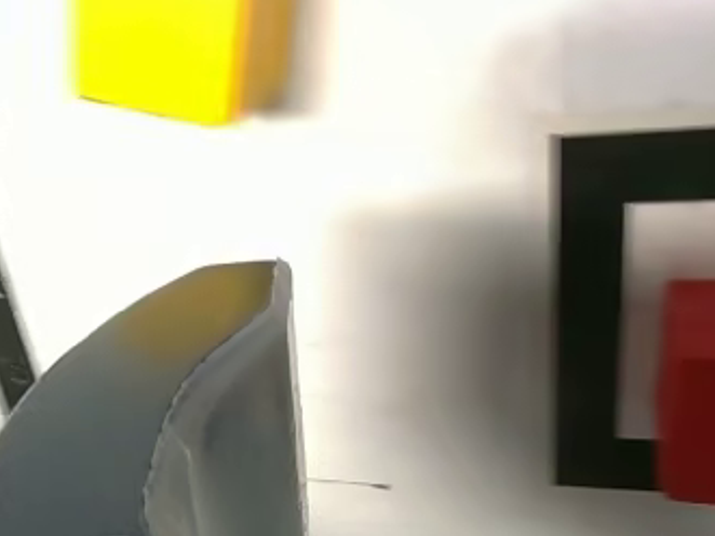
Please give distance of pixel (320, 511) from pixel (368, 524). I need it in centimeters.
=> ~1.7 centimeters.
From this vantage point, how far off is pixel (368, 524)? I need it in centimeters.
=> ~27.7 centimeters.
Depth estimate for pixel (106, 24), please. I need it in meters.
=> ~0.182 meters.
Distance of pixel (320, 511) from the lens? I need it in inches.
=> ~11.0 inches.
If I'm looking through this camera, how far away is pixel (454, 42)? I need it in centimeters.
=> ~21.0 centimeters.
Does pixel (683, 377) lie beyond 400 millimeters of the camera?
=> No.
